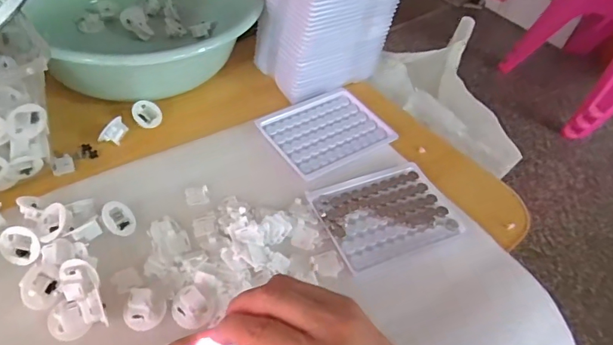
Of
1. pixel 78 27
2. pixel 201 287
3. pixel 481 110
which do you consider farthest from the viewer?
pixel 481 110

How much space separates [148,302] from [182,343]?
0.204ft

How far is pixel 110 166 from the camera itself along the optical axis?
1.475 feet

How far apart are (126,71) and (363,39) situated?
27.3 cm

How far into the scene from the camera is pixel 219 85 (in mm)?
558

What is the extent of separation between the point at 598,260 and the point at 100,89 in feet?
4.93

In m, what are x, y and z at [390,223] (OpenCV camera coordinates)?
(0.077, 0.048, 0.440)

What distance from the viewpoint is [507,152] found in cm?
65.1

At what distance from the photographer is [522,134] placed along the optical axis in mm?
1786

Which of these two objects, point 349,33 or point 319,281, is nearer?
point 319,281

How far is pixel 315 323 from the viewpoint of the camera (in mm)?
243

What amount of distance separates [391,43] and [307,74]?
63.64 inches

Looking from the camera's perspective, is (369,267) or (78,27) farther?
(78,27)

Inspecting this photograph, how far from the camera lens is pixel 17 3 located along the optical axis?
348mm

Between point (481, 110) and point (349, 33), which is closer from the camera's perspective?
point (349, 33)

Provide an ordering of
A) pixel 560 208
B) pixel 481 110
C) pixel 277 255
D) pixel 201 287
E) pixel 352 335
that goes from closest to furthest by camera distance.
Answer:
pixel 352 335
pixel 201 287
pixel 277 255
pixel 481 110
pixel 560 208

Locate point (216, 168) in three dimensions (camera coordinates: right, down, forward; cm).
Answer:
(-9.1, -0.4, 45.1)

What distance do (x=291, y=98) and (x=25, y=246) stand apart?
0.32 m

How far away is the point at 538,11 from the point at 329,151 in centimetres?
217.7

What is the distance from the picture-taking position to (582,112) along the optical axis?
1.81 metres

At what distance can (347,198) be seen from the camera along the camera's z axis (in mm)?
444

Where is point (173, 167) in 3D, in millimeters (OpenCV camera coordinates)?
(-133, -5, 443)

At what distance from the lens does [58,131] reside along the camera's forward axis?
18.09 inches
